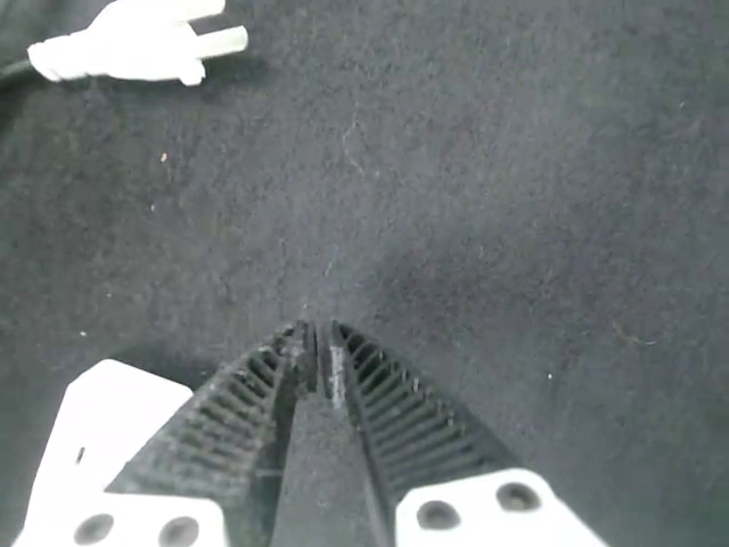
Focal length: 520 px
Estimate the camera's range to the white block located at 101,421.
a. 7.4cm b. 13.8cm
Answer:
b. 13.8cm
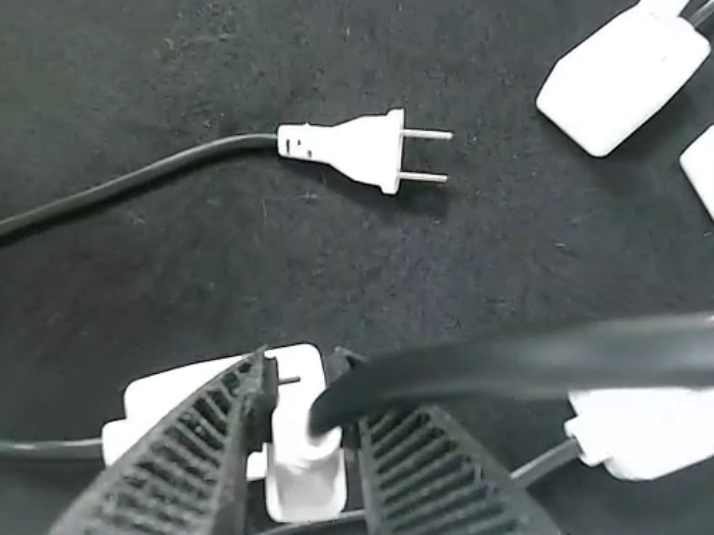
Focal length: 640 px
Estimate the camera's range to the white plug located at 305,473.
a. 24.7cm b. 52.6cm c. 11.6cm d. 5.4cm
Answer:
c. 11.6cm
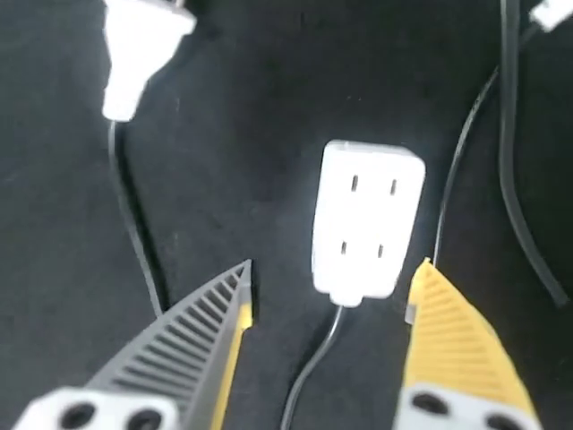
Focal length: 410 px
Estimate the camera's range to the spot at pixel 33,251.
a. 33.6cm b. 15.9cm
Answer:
b. 15.9cm
